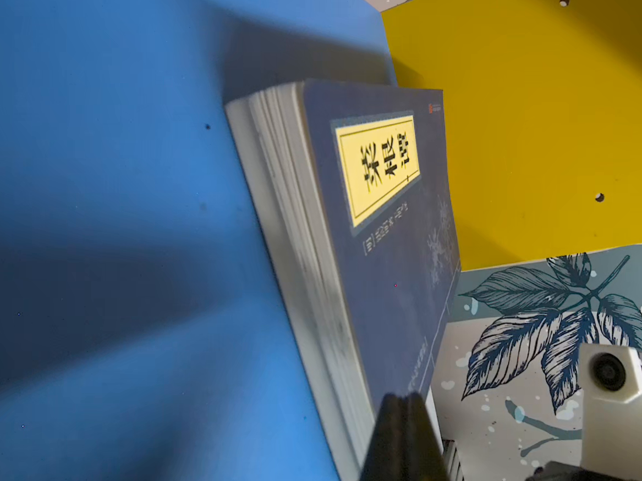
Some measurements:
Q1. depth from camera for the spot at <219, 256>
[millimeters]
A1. 107 mm

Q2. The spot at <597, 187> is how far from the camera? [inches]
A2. 8.9 in

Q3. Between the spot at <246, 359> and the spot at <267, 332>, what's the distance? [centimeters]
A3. 1.0 cm

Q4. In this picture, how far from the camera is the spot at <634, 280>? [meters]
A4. 0.507 m

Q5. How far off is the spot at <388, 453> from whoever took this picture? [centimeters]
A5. 7.6 cm

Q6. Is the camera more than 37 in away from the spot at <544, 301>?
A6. no

